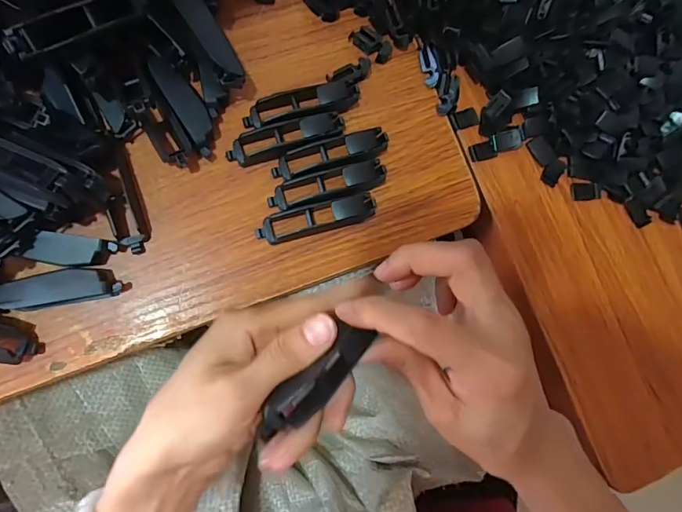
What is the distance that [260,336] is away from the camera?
0.707ft

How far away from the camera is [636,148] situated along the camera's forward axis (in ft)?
1.063

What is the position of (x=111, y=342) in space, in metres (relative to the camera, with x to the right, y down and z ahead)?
(-0.140, 0.053, 0.255)

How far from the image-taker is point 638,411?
1.045 feet

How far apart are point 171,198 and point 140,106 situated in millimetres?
60

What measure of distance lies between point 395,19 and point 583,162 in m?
0.166

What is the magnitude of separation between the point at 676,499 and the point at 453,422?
147.1 cm

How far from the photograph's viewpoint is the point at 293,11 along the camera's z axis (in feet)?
0.998

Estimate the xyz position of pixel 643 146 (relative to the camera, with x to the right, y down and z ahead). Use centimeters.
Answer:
(21.0, -7.7, 32.7)

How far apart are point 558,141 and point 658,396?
0.616 ft

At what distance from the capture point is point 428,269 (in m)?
0.209

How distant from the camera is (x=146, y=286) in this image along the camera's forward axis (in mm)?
264

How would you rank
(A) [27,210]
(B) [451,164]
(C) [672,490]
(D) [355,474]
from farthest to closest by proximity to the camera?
(C) [672,490] > (D) [355,474] > (B) [451,164] > (A) [27,210]

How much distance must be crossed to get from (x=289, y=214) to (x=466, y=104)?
0.153 meters

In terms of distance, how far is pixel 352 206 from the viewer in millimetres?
279

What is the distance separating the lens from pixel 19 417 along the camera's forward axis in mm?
333

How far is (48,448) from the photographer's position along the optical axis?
13.10 inches

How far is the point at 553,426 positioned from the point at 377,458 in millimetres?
163

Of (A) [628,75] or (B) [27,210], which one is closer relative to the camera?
(B) [27,210]

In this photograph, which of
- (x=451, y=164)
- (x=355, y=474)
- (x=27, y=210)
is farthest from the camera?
(x=355, y=474)

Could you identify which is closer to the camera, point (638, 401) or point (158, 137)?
point (158, 137)

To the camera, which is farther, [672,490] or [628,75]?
[672,490]

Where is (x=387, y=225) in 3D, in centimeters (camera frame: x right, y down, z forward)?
(3.0, -2.0, 29.8)
